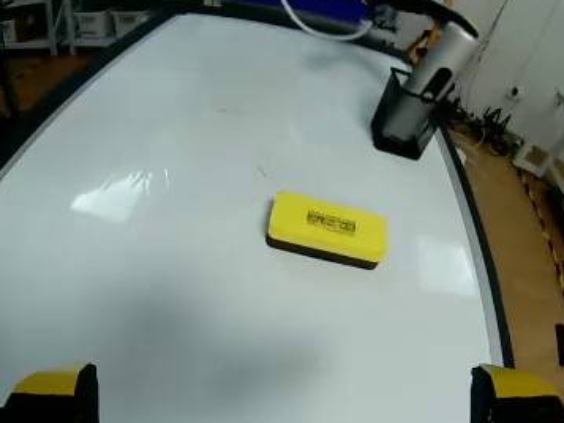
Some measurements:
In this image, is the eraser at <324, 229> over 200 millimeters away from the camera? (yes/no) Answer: Yes
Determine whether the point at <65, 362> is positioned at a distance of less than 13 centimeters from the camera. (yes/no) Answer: No
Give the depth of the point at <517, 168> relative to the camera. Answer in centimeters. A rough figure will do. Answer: Roughly 216 centimeters.
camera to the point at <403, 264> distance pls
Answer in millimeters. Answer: Close to 316 millimeters.
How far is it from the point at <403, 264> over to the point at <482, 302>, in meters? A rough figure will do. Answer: About 0.10 meters.
